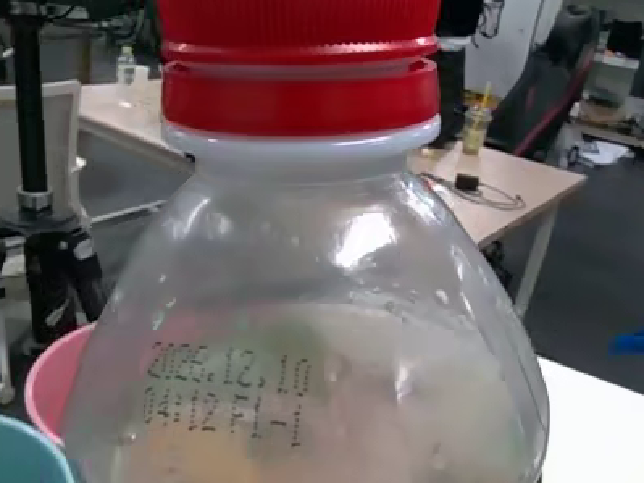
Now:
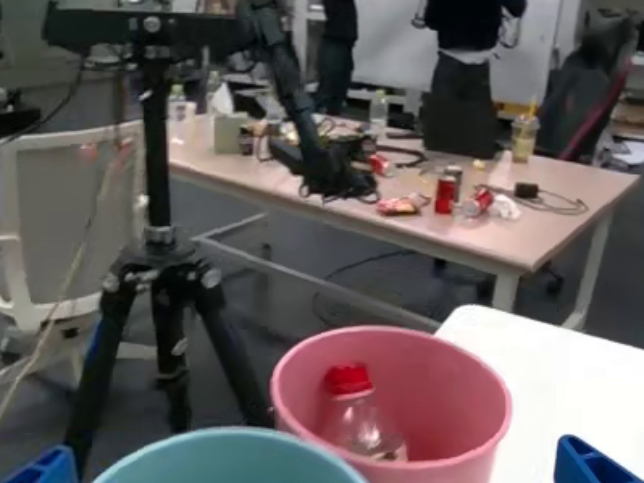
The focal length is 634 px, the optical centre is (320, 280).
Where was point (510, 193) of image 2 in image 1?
[451, 184]
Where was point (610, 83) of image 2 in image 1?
[570, 80]
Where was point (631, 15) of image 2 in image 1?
[597, 13]
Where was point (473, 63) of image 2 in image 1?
[450, 50]
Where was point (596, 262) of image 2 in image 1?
[538, 259]
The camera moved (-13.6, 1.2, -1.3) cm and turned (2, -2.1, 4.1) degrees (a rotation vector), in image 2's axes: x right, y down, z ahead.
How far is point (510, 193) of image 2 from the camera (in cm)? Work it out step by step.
Same point in image 1: (451, 184)
Lens distortion: small
Without the rotation = (451, 184) rotated by (-2, 2.1, -4.1) degrees = (468, 196)
Shift in x = 468 - 510 = -42 px
Pixels from centre = 468 - 320 = 148 px
Depth = (focal length * move right - pixels from centre * move ahead) / shift = (634 * (-13.6) - 148 * (-1.3)) / (-42) = (-8622.4 - (-192.4)) / (-42) = -8430 / (-42) = 200.7 cm
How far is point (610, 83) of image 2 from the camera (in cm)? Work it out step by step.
Same point in image 1: (570, 80)
Lens distortion: small
Without the rotation = (570, 80) rotated by (-2, 2.1, -4.1) degrees = (580, 83)
Shift in x = 580 - 610 = -30 px
Pixels from centre = 580 - 320 = 260 px
Depth = (focal length * move right - pixels from centre * move ahead) / shift = (634 * (-13.6) - 260 * (-1.3)) / (-30) = (-8622.4 - (-338)) / (-30) = -8284.4 / (-30) = 276.1 cm
